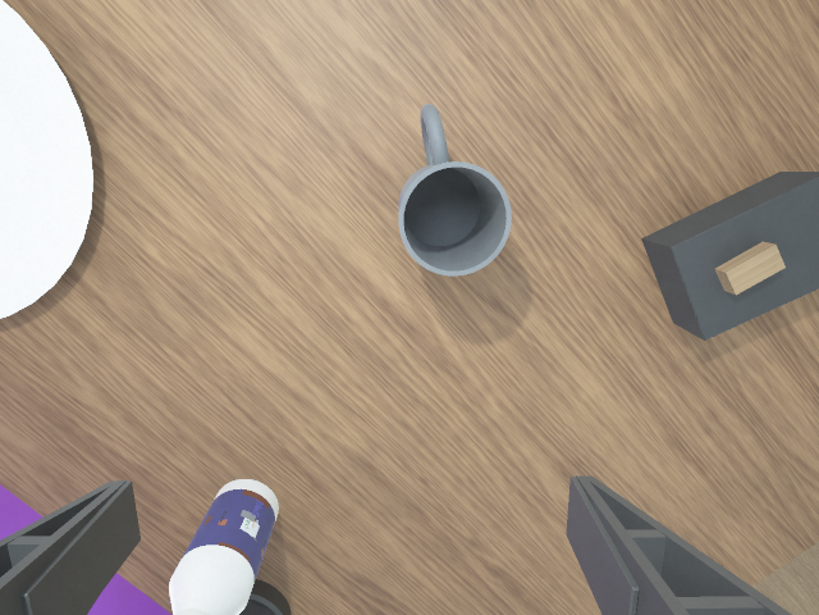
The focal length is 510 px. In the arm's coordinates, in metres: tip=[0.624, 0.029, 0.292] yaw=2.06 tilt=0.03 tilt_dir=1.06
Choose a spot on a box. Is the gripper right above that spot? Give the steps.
Box: at (731, 235)
Going straight down, the gripper lands at: (388, 241)
Offset right in the image: about 0.242 m
Offset up in the image: about 0.008 m
Image right, in the arm's axes = (cos(yaw), sin(yaw)) = (cos(2.06), sin(2.06)) = (-0.470, 0.883)
Image up, in the arm's axes = (-sin(yaw), cos(yaw)) = (-0.883, -0.470)
Move = offset right * image right + offset up * image up = 0.242 * (-0.470, 0.883) + 0.008 * (-0.883, -0.470) = (-0.121, 0.210) m
Goal = tip + move = (0.624, 0.029) + (-0.121, 0.210) = (0.503, 0.239) m
Distance to move = sqrt((-0.121)^2 + 0.210^2) = 0.242 m
Lined up (within 0.02 m)? 0.242 >= 0.02, so no
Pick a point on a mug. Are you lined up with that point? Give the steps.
Mug: at (452, 209)
Going straight down, the gripper lands at: (388, 241)
Offset right in the image: about 0.050 m
Offset up in the image: about 0.024 m
Image right, in the arm's axes = (cos(yaw), sin(yaw)) = (cos(2.06), sin(2.06)) = (-0.470, 0.883)
Image up, in the arm's axes = (-sin(yaw), cos(yaw)) = (-0.883, -0.470)
Move = offset right * image right + offset up * image up = 0.050 * (-0.470, 0.883) + 0.024 * (-0.883, -0.470) = (-0.045, 0.033) m
Goal = tip + move = (0.624, 0.029) + (-0.045, 0.033) = (0.579, 0.062) m
Distance to move = sqrt((-0.045)^2 + 0.033^2) = 0.056 m
Lined up (within 0.02 m)? 0.056 >= 0.02, so no
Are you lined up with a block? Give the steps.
Block: at (750, 268)
Going straight down, the gripper lands at: (388, 241)
Offset right in the image: about 0.251 m
Offset up in the image: about -0.012 m
Image right, in the arm's axes = (cos(yaw), sin(yaw)) = (cos(2.06), sin(2.06)) = (-0.470, 0.883)
Image up, in the arm's axes = (-sin(yaw), cos(yaw)) = (-0.883, -0.470)
Move = offset right * image right + offset up * image up = 0.251 * (-0.470, 0.883) + (-0.012) * (-0.883, -0.470) = (-0.107, 0.227) m
Goal = tip + move = (0.624, 0.029) + (-0.107, 0.227) = (0.517, 0.256) m
Distance to move = sqrt((-0.107)^2 + 0.227^2) = 0.251 m
Lined up (within 0.02 m)? 0.251 >= 0.02, so no
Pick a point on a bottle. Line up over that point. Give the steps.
Bottle: at (225, 551)
Going straight down, the gripper lands at: (388, 241)
Offset right in the image: about -0.120 m
Offset up in the image: about -0.213 m
Image right, in the arm's axes = (cos(yaw), sin(yaw)) = (cos(2.06), sin(2.06)) = (-0.470, 0.883)
Image up, in the arm's axes = (-sin(yaw), cos(yaw)) = (-0.883, -0.470)
Move = offset right * image right + offset up * image up = -0.120 * (-0.470, 0.883) + (-0.213) * (-0.883, -0.470) = (0.244, -0.006) m
Goal = tip + move = (0.624, 0.029) + (0.244, -0.006) = (0.868, 0.023) m
Distance to move = sqrt(0.244^2 + (-0.006)^2) = 0.244 m
Already lined up (within 0.02 m)? 0.244 >= 0.02, so no
